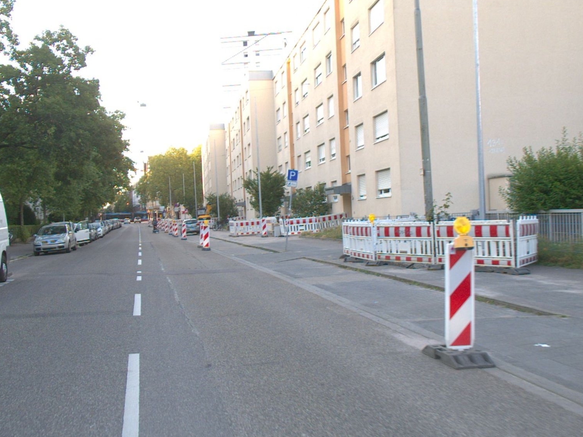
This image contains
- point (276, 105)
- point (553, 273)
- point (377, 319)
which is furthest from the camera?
point (276, 105)

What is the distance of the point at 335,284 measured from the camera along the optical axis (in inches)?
545

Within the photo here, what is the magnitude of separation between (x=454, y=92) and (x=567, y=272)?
60.2 feet

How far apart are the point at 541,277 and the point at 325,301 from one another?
4.65m

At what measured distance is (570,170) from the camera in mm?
16762

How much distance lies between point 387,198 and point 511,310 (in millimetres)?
22691

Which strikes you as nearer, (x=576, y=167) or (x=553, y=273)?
(x=553, y=273)

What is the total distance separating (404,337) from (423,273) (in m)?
6.67

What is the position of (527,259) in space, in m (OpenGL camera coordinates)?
(5.20, -0.86, -13.89)

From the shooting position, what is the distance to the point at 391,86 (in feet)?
100

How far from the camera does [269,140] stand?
6653 cm

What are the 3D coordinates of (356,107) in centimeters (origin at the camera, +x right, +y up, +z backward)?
(378, 625, -3685)

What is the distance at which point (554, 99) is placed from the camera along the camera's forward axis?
31209mm

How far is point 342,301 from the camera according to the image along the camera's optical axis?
11.3m

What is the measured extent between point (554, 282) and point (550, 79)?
2216 cm

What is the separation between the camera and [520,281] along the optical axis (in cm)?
1223

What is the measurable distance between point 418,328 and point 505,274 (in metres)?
5.74

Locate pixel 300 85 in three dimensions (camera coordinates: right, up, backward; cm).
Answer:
(79, 1069, -5256)

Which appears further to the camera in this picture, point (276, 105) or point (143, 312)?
point (276, 105)

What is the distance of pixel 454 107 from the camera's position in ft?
99.3

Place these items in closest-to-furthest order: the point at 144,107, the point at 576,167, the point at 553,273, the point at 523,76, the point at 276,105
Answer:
1. the point at 553,273
2. the point at 576,167
3. the point at 523,76
4. the point at 144,107
5. the point at 276,105

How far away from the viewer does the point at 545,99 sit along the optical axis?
1226 inches

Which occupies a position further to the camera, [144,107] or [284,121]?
[284,121]
